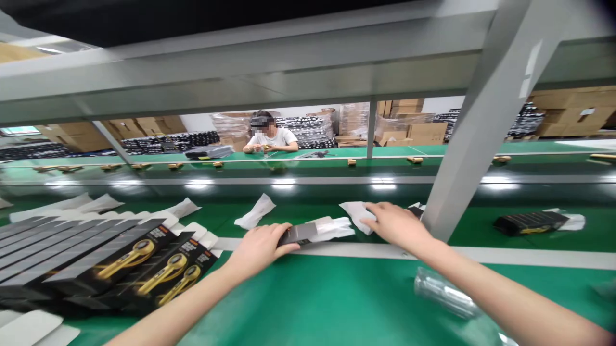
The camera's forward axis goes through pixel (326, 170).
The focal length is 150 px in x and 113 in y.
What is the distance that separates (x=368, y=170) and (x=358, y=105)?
4.47 meters

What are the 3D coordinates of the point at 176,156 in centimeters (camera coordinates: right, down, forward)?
(-127.9, -15.9, 130.1)

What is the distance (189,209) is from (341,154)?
961mm

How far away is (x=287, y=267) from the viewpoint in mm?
314

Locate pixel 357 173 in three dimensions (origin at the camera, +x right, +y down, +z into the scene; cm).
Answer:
(26.6, 3.2, 124.6)

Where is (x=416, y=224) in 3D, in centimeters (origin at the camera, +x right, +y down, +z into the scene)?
(15.1, 11.9, 25.1)

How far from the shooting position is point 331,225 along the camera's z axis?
0.33 metres

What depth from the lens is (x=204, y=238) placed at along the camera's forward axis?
37.5 cm

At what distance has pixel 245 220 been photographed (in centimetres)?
42.9

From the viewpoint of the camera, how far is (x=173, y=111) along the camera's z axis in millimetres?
961

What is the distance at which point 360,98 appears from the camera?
2.934 feet

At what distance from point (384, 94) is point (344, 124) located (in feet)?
13.85

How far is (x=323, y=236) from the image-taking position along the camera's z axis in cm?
32.7

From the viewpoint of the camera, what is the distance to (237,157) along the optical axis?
4.563ft

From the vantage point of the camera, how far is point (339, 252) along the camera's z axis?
12.82 inches
